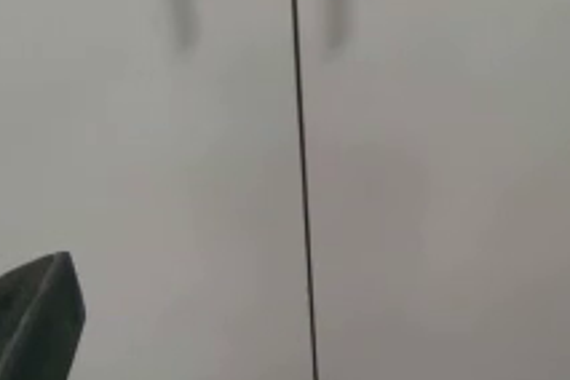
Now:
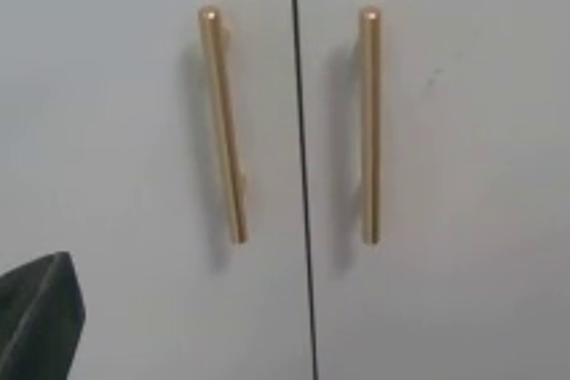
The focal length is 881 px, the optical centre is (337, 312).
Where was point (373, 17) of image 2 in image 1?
out of view
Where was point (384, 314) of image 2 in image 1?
[387, 112]
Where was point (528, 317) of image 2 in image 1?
[560, 117]
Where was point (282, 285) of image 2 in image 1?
[264, 68]
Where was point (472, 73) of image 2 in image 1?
out of view
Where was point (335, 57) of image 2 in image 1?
out of view
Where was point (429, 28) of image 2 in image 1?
out of view
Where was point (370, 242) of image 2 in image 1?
out of view
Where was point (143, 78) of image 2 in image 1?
out of view
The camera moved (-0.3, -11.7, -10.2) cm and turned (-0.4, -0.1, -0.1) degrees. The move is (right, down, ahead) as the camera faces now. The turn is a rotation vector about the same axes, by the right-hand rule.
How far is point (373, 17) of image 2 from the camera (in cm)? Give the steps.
Same point in image 1: out of view, so can't triangulate
Depth: about 43.2 cm
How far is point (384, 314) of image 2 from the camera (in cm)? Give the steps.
Same point in image 1: (387, 112)
Lens distortion: small
Without the rotation = (387, 112) rotated by (0.4, 0.1, 0.1) degrees = (389, 106)
Shift in y = 106 - 314 = -208 px
Pixels from centre = 106 - 312 = -206 px
Depth = (focal length * move down - pixels from centre * move ahead) / shift = (881 * (-11.7) - (-206) * (-10.2)) / (-208) = (-10307.7 - 2101.2) / (-208) = -12408.9 / (-208) = 59.7 cm
